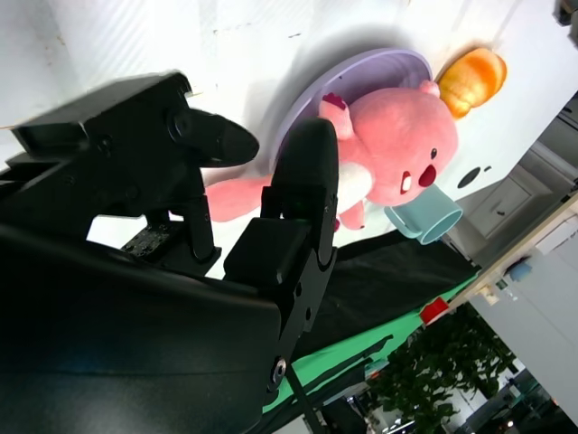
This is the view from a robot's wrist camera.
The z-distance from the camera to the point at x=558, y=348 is 206.8 cm.
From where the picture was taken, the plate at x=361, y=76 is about 34.1 cm away.
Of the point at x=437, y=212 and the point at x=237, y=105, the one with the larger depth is the point at x=437, y=212.
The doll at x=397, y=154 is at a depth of 30.0 cm.
